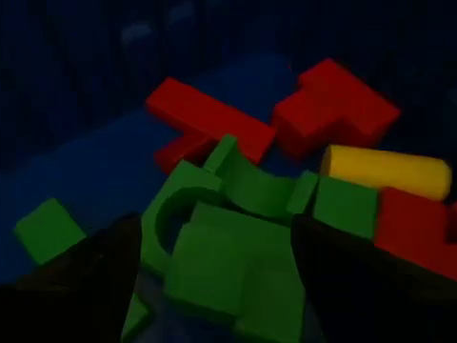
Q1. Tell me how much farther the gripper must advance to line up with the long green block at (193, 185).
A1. 0.059 meters.

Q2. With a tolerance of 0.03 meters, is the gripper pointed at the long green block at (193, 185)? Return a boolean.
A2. True

